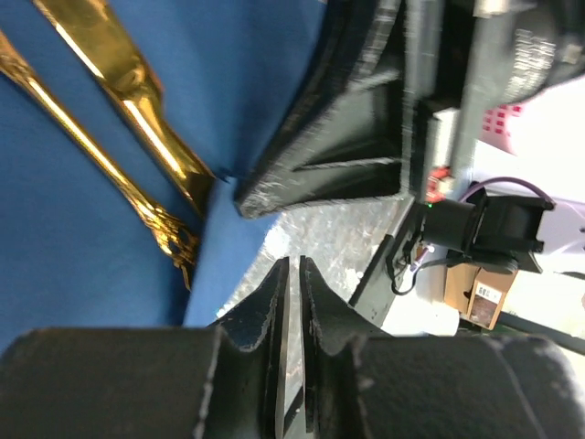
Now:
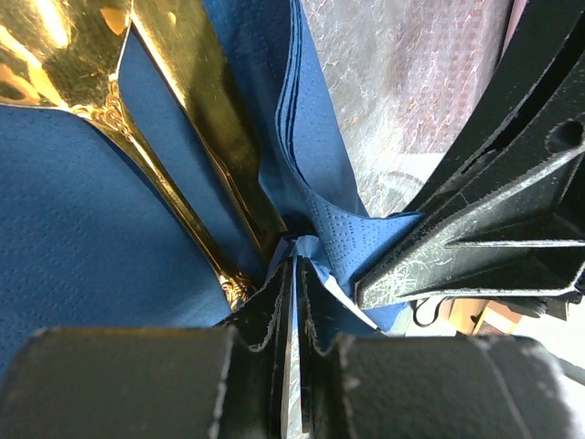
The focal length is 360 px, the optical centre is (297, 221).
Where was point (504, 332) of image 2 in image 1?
[496, 303]
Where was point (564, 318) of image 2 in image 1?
[537, 271]
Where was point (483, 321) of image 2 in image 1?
[476, 295]
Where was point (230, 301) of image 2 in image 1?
[161, 243]
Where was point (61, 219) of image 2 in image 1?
out of view
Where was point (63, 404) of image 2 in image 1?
on the gripper
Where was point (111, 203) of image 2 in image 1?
[5, 128]
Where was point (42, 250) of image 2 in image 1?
out of view
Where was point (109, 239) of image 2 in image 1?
[9, 163]
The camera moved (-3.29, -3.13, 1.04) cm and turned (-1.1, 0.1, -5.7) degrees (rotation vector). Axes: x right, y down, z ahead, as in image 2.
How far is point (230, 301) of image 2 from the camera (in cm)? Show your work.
Same point in image 1: (161, 243)
Lens distortion: small
Corrected for the turn = (161, 243) rotated by (1.1, -0.1, 5.7) degrees = (159, 222)
Shift in y = 222 − 301 = -79 px
Pixels from centre = 222 − 221 = 1 px
Depth = (focal length × move down − pixels from centre × move ahead) ÷ shift = (360 × (-3.13) − 1 × 1.04) ÷ (-79) = (-1126.8 − 1.04) ÷ (-79) = -1127.84 ÷ (-79) = 14.3 cm
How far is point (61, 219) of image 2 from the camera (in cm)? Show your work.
Same point in image 1: out of view, so can't triangulate
Estimated depth ≈ 8.0 cm
